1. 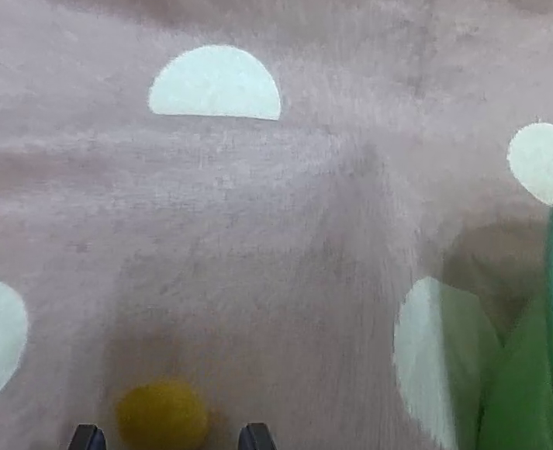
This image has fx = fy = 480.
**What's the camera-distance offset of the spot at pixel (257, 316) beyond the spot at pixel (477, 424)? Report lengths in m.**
The spot at pixel (257, 316) is more remote from the camera than the spot at pixel (477, 424) by 0.052m.

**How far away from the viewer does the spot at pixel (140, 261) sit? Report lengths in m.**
The image puts the spot at pixel (140, 261) at a depth of 0.187m.

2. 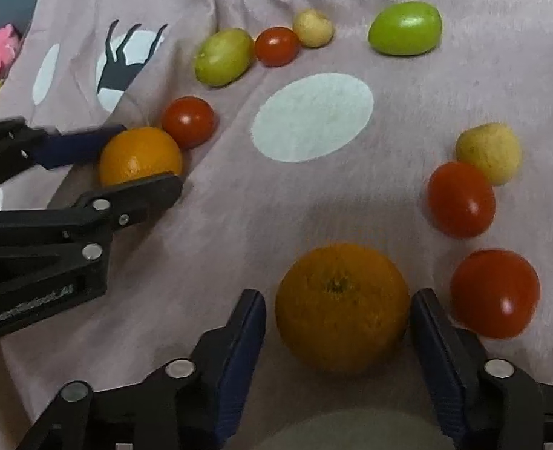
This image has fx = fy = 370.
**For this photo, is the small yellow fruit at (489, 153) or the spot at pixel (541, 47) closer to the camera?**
Between the small yellow fruit at (489, 153) and the spot at pixel (541, 47), the one more in the foreground is the small yellow fruit at (489, 153).

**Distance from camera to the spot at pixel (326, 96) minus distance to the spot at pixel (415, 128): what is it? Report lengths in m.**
The spot at pixel (326, 96) is farther from the camera than the spot at pixel (415, 128) by 0.036m.

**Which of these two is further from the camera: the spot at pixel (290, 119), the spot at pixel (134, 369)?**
Between the spot at pixel (290, 119) and the spot at pixel (134, 369), the more distant from the lens is the spot at pixel (290, 119).

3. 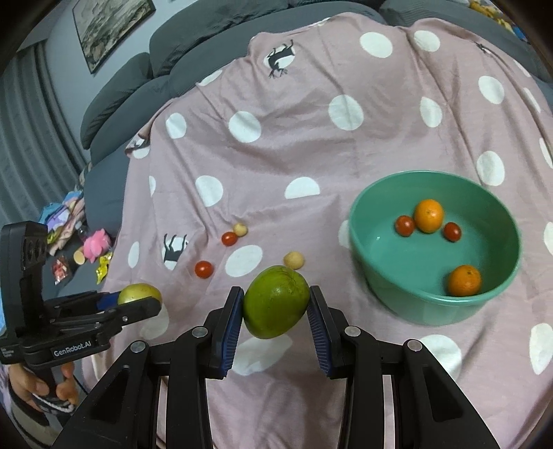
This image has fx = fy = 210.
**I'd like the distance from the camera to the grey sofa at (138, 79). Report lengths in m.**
From the look of it, the grey sofa at (138, 79) is 0.557m from the camera.

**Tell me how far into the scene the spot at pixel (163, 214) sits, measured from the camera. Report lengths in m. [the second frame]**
From the look of it, the spot at pixel (163, 214) is 0.190m from the camera.

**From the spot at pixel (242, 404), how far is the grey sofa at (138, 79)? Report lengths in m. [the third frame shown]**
The Euclidean distance from the spot at pixel (242, 404) to the grey sofa at (138, 79) measures 1.040m.

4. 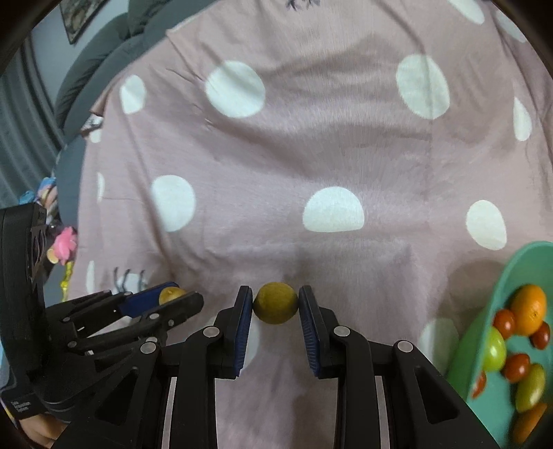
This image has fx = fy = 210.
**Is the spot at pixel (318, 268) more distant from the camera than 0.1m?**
Yes.

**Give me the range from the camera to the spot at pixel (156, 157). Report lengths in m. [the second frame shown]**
The scene depth at the spot at pixel (156, 157) is 0.181m.

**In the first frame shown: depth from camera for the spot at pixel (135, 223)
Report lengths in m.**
The camera is separated from the spot at pixel (135, 223) by 0.200m.

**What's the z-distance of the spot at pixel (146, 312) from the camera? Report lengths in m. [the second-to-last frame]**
The range from the camera to the spot at pixel (146, 312) is 0.151m.

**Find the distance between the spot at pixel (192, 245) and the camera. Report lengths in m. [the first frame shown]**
In camera coordinates, the spot at pixel (192, 245) has a depth of 0.190m.

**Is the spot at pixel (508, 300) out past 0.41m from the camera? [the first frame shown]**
No.

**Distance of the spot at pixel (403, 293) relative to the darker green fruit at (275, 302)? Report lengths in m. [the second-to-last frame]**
As the crow flies, the darker green fruit at (275, 302) to the spot at pixel (403, 293) is 0.109m.

